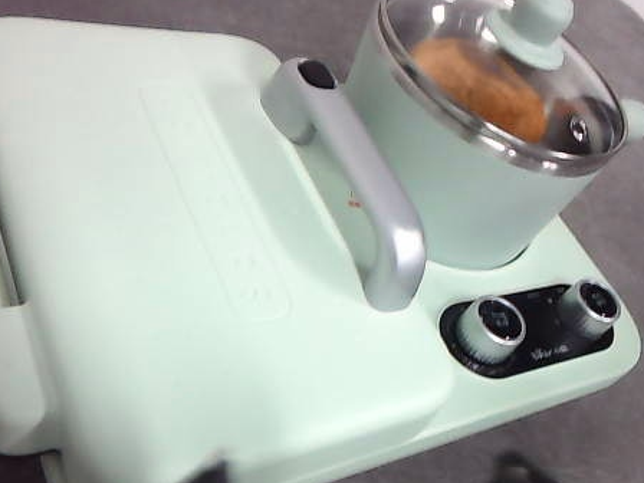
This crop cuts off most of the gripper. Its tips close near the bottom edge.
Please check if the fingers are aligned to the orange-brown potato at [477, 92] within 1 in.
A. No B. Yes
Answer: A. No
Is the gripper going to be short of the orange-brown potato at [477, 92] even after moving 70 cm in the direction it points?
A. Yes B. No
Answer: B. No
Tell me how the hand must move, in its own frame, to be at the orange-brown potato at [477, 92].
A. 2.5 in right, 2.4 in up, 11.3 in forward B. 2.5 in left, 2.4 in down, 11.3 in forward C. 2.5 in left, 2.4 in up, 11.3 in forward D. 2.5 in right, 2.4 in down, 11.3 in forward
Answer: A. 2.5 in right, 2.4 in up, 11.3 in forward
